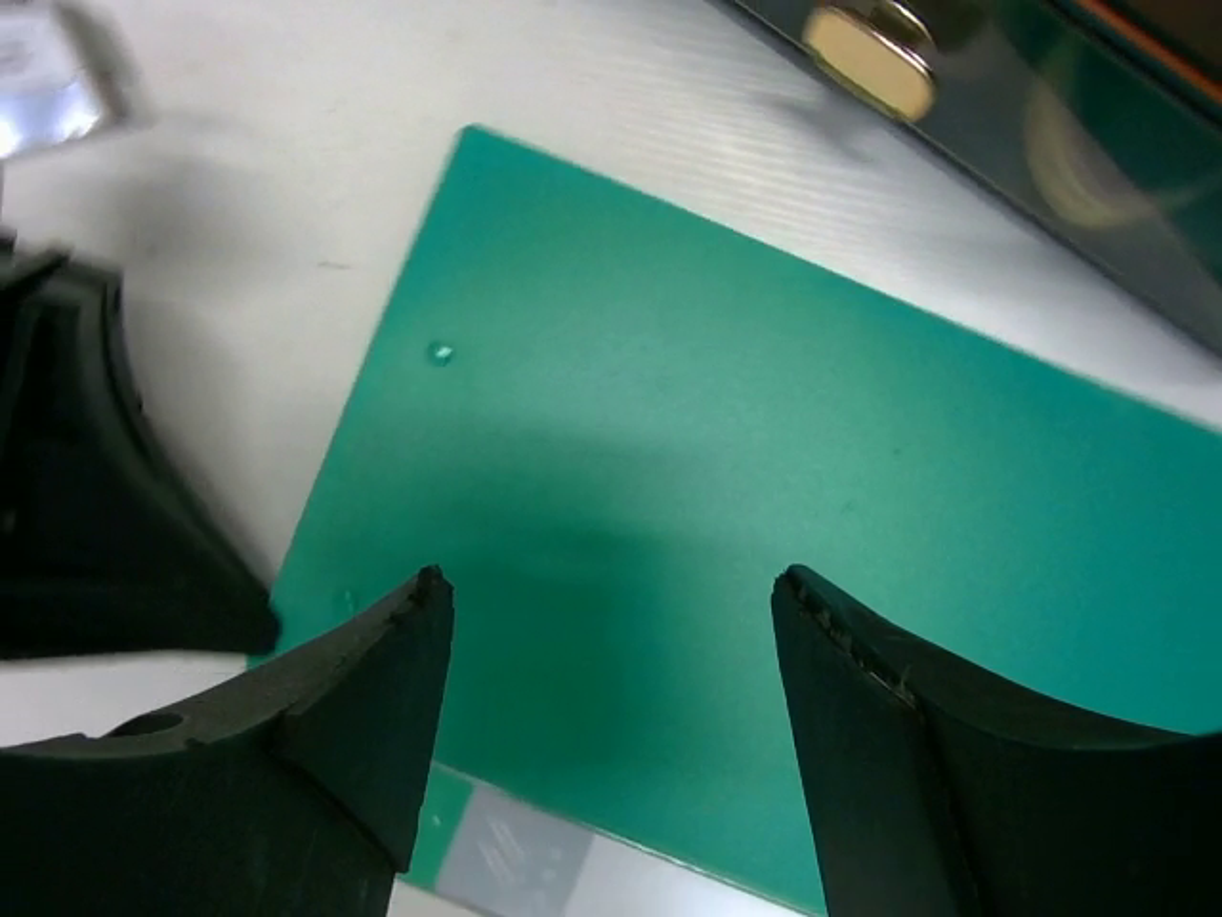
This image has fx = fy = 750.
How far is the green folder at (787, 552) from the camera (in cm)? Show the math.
Physical size ≈ 19.6 cm
Endpoints: (663, 852), (893, 300)
Apparent size = √((893 - 663)² + (852 - 300)²) = 598 px
Depth = focal length · physical size / apparent size = 750 · 19.6 / 598 = 24.6 cm
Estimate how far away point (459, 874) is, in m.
0.24
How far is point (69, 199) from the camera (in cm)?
25.2
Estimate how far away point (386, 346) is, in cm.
24.8
